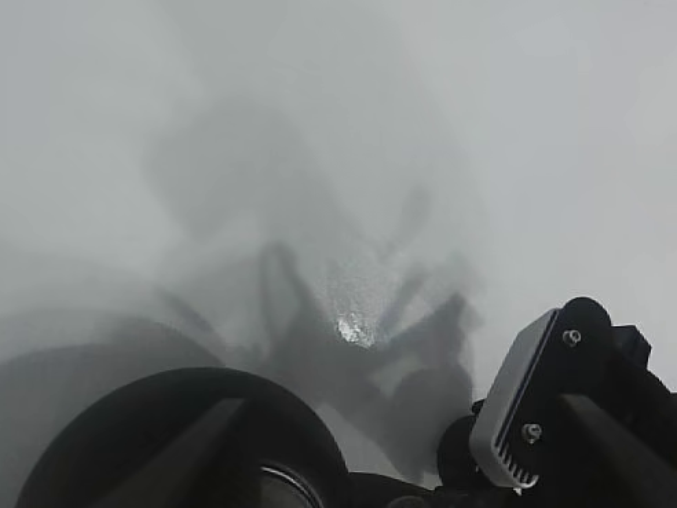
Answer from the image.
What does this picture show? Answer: It shows dark gripper parts and a grey-and-black device with screws in front of a plain pale grey surface with soft shadows and a small bright glint.
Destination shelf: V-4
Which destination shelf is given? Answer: The destination shelf is V-4.
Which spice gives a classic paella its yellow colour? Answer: Saffron
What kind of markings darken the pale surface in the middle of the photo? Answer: Soft, blurry grey shadows overlap across it.
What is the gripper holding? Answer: Nothing that can be seen
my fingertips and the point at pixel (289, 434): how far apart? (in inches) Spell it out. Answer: six inches
